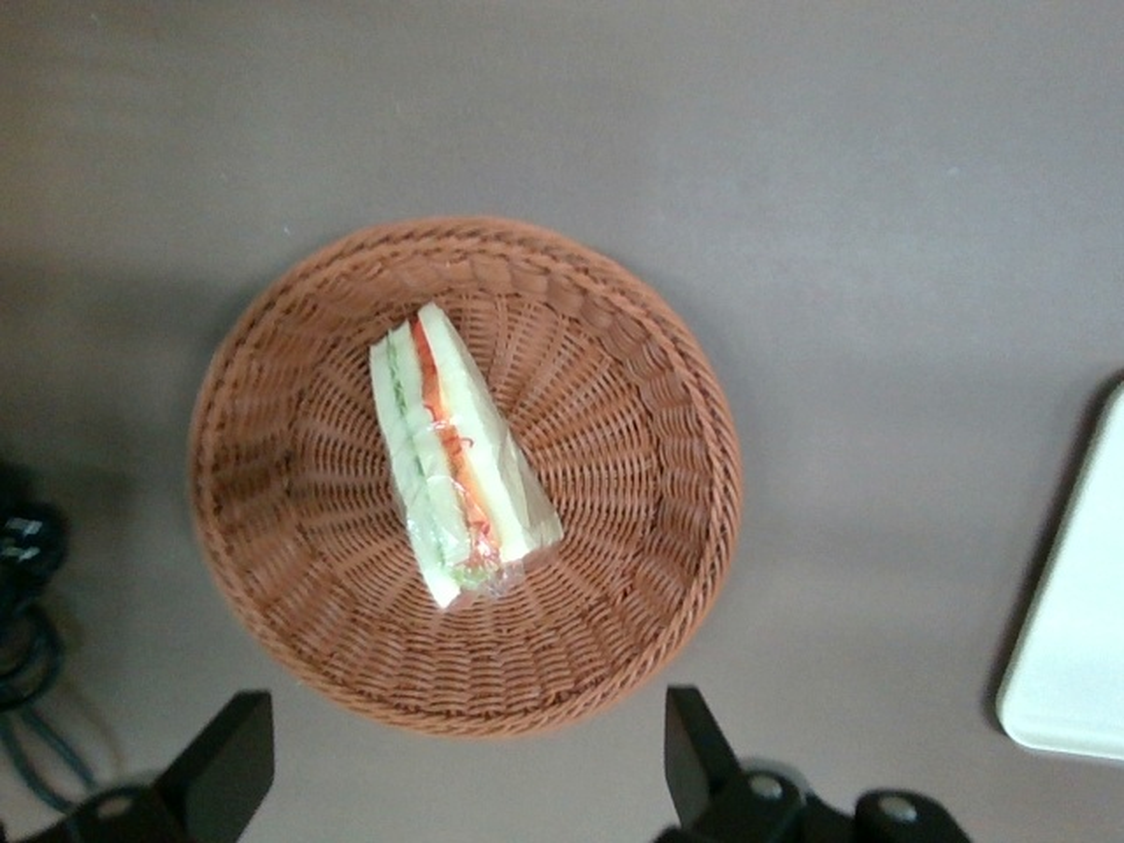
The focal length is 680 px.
Edge to edge, the basket spans 289 mm.
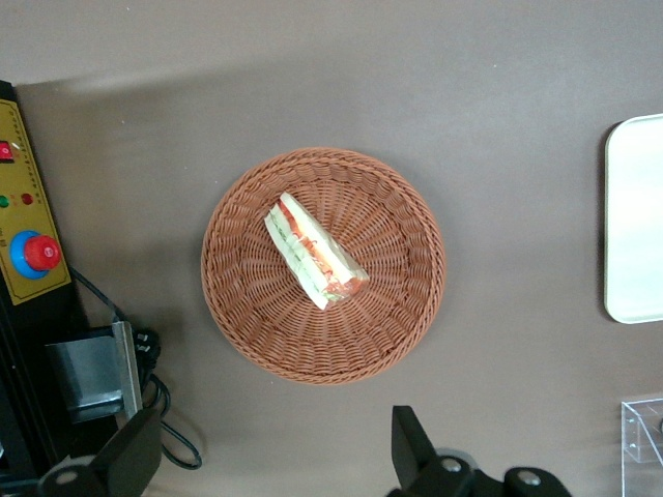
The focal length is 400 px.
Edge to edge, the round reddish-brown basket spans 291 mm.
